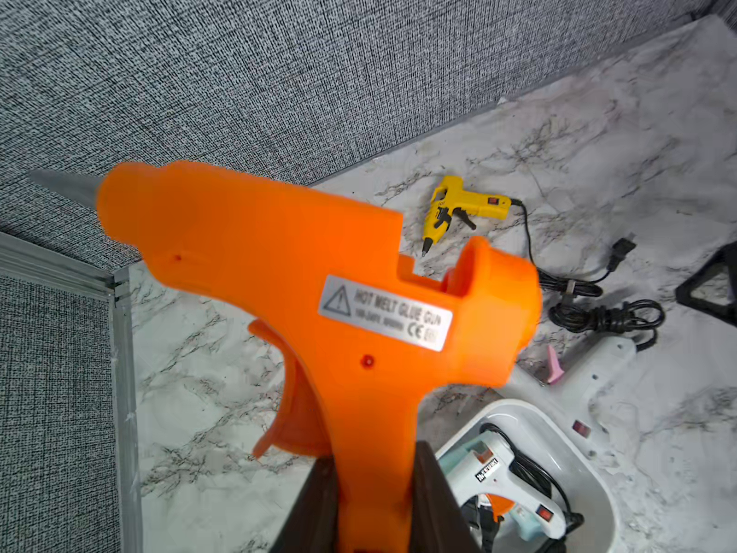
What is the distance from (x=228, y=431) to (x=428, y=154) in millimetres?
510

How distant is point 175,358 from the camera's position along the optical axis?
496mm

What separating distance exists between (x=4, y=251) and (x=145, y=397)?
0.923ft

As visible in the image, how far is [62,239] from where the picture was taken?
50.6cm

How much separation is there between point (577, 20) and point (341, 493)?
68.1 cm

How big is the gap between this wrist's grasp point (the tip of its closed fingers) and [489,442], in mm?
299

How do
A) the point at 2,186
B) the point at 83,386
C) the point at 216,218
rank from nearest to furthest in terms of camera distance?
the point at 216,218
the point at 2,186
the point at 83,386

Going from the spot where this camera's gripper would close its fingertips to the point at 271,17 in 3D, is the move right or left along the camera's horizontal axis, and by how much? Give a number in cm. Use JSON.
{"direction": "left", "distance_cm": 11.3}

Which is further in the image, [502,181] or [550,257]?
[502,181]

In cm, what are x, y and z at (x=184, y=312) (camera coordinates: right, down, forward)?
(-30.7, 5.7, 51.8)

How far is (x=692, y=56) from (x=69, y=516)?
1.125m

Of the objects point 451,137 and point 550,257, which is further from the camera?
point 451,137

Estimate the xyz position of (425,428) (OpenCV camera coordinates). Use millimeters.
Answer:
(76, 187, 402)

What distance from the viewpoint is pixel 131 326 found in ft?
1.736

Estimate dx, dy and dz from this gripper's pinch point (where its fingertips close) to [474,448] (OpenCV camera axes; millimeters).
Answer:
(119, 129, 251)

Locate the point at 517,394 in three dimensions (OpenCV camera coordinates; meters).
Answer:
(0.176, 0.131, 0.364)

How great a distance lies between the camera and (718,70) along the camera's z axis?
0.473m

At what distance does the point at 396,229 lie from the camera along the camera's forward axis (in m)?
0.064

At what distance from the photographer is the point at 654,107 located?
474 mm

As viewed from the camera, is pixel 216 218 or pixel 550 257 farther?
pixel 550 257

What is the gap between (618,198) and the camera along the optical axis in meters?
0.444

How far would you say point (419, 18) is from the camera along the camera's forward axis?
42.5 centimetres

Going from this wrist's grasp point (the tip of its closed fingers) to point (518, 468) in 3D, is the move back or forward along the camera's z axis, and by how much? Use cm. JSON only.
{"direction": "forward", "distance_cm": 25.4}

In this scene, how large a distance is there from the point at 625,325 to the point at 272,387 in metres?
0.475

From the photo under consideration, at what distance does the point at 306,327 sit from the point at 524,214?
475 millimetres

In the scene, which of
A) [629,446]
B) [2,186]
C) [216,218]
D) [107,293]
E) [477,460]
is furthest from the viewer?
[107,293]

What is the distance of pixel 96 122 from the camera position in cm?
38.9
